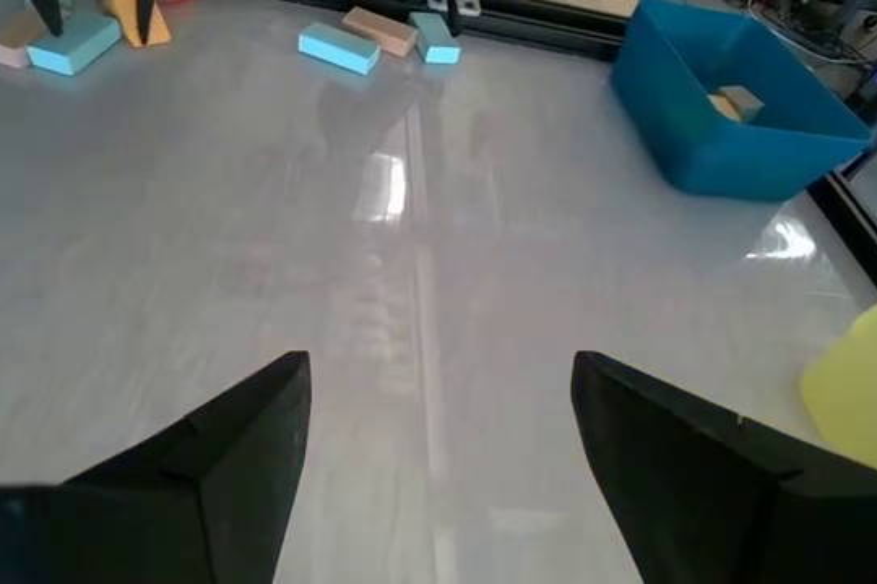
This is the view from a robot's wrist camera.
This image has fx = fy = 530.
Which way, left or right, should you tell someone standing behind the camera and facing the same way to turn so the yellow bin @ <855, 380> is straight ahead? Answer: right
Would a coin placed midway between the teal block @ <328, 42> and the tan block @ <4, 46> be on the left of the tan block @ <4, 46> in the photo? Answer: no
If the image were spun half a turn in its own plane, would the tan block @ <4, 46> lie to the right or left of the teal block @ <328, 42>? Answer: right
